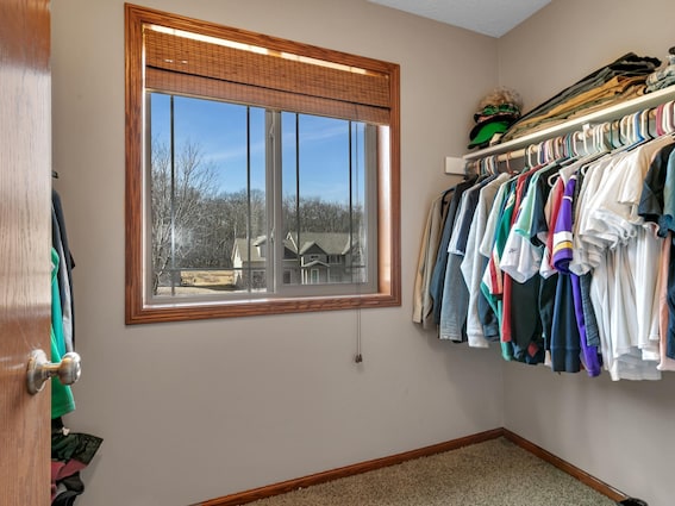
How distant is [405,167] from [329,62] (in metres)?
0.66

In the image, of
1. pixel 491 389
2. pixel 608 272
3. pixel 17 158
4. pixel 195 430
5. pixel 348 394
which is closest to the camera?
pixel 17 158

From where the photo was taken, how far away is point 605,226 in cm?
134

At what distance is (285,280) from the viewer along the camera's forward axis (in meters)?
2.06

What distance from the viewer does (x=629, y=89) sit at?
64.0 inches

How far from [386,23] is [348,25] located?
0.77 feet

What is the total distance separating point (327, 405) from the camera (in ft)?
6.53

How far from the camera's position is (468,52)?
7.81ft

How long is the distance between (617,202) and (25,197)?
60.8 inches

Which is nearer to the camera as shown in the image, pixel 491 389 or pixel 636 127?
pixel 636 127

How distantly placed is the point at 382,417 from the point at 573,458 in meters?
0.97

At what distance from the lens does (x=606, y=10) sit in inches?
75.4

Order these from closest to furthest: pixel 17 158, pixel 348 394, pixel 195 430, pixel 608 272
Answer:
pixel 17 158
pixel 608 272
pixel 195 430
pixel 348 394

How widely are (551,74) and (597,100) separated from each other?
1.84 ft

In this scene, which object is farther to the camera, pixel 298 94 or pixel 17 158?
pixel 298 94

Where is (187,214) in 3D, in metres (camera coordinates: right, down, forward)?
(-0.71, -0.18, 1.86)

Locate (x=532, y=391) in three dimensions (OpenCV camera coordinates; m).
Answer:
(1.10, 0.78, 2.30)

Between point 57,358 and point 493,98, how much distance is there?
230 cm

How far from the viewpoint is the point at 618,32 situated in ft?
6.12

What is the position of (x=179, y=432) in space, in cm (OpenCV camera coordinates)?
(-68, 77, 170)

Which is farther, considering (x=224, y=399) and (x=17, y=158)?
(x=224, y=399)

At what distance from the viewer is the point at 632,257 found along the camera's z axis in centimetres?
134

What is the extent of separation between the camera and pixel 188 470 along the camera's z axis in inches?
67.5
